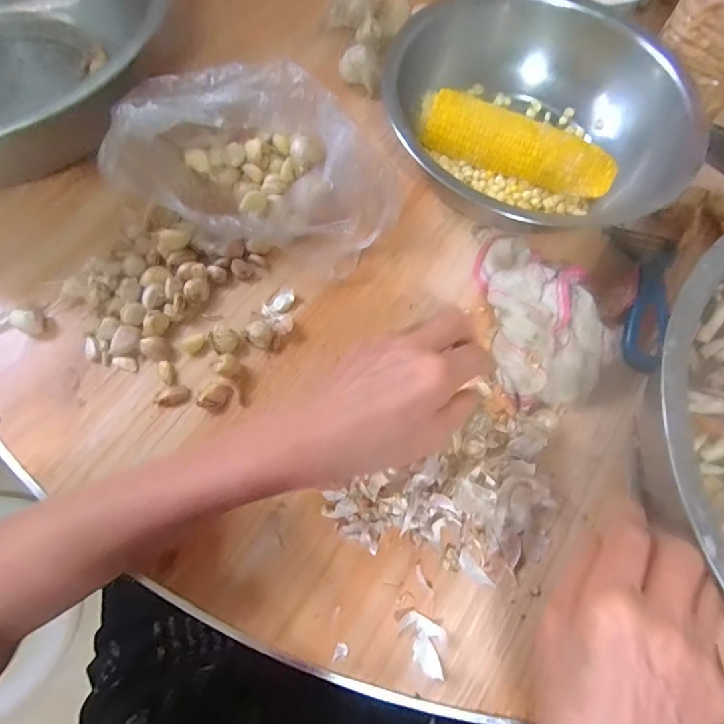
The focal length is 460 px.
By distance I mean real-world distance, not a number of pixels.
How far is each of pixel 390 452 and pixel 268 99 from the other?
0.30 m

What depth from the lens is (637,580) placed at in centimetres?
24.2

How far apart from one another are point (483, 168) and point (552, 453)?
263mm

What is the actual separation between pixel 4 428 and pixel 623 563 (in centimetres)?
43.8

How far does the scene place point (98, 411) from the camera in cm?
37.0

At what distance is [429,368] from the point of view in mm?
268

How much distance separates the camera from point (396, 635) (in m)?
0.32

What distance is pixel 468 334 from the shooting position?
1.076ft

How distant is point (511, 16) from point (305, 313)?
318mm

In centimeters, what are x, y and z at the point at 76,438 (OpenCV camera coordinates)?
(-22.4, 6.0, 36.3)

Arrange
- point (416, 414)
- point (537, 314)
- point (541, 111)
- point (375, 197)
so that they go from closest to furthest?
point (416, 414) < point (537, 314) < point (375, 197) < point (541, 111)

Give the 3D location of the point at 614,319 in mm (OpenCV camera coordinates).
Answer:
(222, -38, 407)

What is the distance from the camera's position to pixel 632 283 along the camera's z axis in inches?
16.21

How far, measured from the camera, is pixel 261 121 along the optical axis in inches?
14.73

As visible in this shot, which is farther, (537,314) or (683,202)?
(683,202)

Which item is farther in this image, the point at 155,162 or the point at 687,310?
the point at 155,162

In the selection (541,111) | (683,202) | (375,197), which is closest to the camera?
(375,197)

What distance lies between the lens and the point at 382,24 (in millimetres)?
510

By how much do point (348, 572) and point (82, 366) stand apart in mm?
269

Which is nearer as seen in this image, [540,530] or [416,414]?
[416,414]

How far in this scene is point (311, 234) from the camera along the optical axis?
16.17 inches

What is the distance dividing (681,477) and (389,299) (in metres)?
0.25

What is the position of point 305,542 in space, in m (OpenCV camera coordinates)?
(-0.042, 0.133, 0.340)
